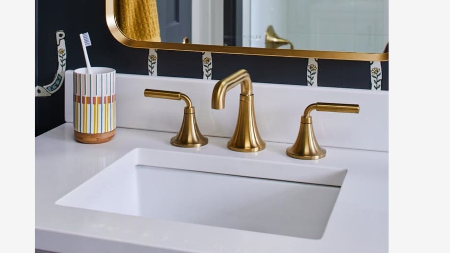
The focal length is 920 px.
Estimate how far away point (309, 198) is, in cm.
125.0
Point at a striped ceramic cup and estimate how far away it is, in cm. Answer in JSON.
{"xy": [94, 105], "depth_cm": 135.4}
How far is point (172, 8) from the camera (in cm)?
141.6
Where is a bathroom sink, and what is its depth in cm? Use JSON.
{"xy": [215, 191], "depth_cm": 128.4}
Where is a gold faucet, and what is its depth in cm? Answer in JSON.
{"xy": [244, 114], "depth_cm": 132.0}
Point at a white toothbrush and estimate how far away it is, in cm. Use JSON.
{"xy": [86, 53], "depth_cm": 141.4}
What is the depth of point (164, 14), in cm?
142.3
